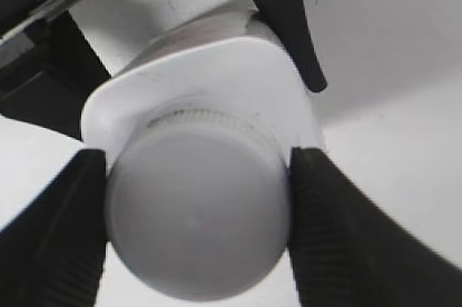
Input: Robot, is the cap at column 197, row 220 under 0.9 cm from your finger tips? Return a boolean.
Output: false
